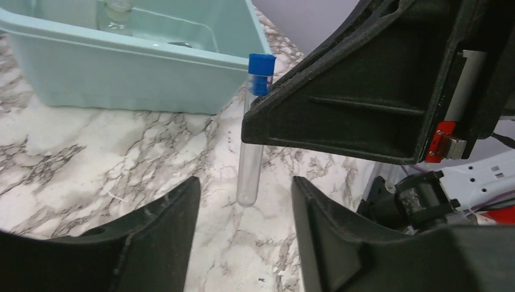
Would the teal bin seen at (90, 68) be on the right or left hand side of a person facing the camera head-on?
right
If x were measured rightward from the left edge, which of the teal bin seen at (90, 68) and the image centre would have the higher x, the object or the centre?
the centre
